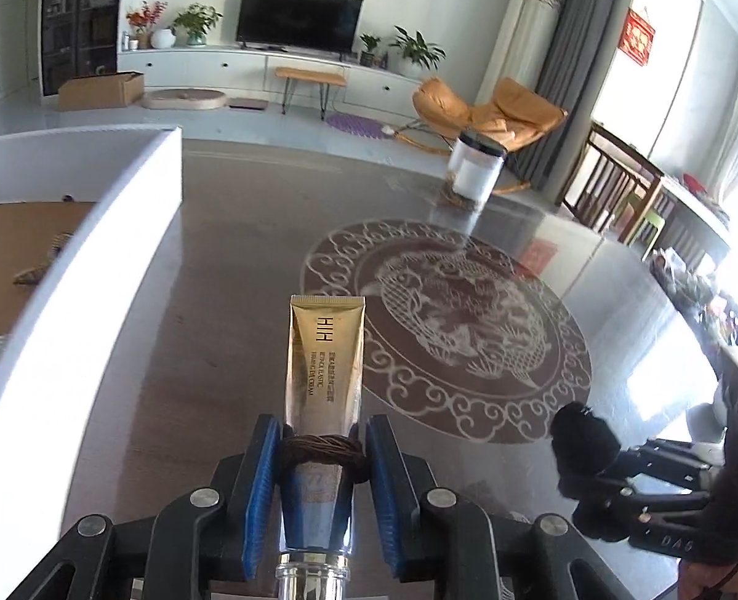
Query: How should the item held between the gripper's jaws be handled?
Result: It should be gripped gently, as squeezing it too hard could force out its contents.
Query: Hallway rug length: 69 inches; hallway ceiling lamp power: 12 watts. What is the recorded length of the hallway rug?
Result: 69 inches
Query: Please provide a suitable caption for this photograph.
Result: A robotic gripper holds a cosmetic tube above a dark table decorated with a circular fish motif.
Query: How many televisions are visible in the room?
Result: There is one television visible.
Query: Determine the distance from the white container located at x=82, y=273 to the gold cream tube located at x=326, y=359.
Result: The distance is about 0.182 m.
